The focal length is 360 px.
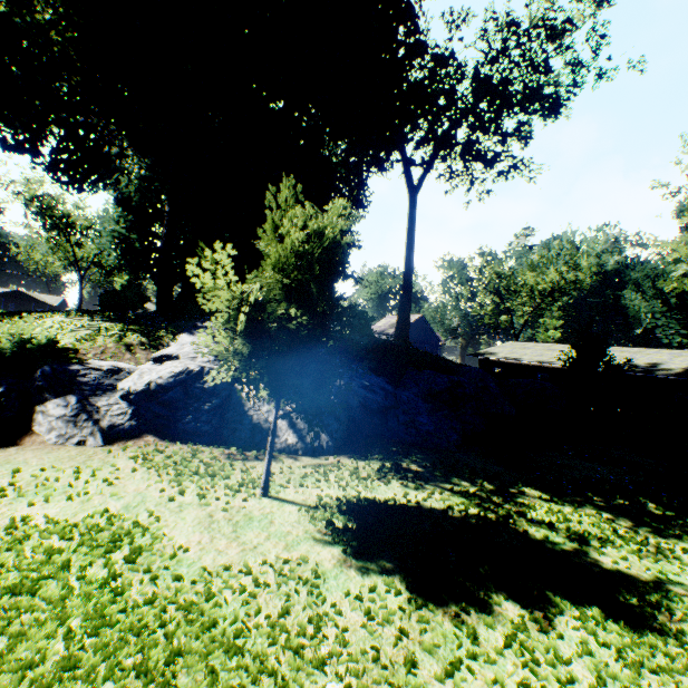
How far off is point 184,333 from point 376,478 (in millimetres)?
6639

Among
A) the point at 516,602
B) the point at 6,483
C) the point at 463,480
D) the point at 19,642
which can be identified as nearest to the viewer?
the point at 19,642

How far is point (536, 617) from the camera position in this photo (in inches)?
147

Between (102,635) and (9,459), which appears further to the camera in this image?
(9,459)

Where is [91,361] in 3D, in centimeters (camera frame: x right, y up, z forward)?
(-609, -43, 863)

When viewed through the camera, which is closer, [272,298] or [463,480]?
[272,298]

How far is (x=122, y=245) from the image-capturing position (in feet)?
108

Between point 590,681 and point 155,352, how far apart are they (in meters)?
10.5

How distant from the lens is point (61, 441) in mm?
7004

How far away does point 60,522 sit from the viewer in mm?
4393

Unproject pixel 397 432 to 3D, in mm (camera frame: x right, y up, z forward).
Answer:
(1619, -2673, 10789)

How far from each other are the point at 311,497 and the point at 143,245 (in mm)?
36435

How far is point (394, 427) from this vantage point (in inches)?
428

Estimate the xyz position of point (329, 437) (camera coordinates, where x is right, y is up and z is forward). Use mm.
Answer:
(-361, -2318, 8802)

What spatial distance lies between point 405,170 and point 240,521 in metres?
19.4

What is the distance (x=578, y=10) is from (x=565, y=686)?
25.9 metres

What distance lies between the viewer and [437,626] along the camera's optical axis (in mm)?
3508

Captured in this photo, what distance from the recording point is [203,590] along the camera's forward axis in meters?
3.58

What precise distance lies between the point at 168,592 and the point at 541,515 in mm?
6200

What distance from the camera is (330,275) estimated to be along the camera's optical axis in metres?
5.78

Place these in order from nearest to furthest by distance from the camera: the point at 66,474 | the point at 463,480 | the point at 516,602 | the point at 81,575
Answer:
the point at 81,575 < the point at 516,602 < the point at 66,474 < the point at 463,480

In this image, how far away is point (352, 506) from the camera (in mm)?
5822

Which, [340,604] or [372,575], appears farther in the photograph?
[372,575]
